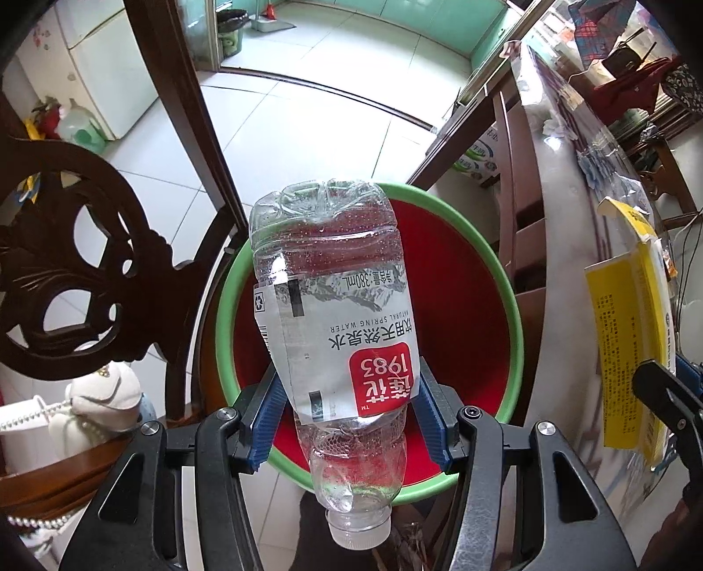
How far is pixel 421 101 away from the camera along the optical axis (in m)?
1.165

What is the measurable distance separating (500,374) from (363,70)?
159.1 centimetres

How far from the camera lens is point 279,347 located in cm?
8.5

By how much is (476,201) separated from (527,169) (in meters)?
0.925

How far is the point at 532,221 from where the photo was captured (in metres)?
0.244

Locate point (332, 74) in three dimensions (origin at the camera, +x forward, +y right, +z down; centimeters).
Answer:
(108.2, -7.5, -112.1)

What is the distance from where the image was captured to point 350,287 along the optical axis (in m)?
0.084

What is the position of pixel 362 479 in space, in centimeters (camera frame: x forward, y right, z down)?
(9.2, 0.6, 8.0)

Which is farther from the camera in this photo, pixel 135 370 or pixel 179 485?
pixel 135 370

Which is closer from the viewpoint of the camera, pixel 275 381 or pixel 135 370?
pixel 275 381

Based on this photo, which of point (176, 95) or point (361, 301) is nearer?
point (361, 301)

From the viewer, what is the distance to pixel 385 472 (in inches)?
3.65

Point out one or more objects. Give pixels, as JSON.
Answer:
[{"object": "box", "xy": [628, 351]}, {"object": "empty clear plastic water bottle", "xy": [333, 307]}, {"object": "carved dark wooden chair", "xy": [88, 272]}]

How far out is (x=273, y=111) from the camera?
95.7cm

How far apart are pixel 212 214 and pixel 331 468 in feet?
3.052

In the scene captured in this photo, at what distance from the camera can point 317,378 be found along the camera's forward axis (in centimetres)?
8.4

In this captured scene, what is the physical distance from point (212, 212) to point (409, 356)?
93.6cm

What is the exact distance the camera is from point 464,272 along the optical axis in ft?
0.773
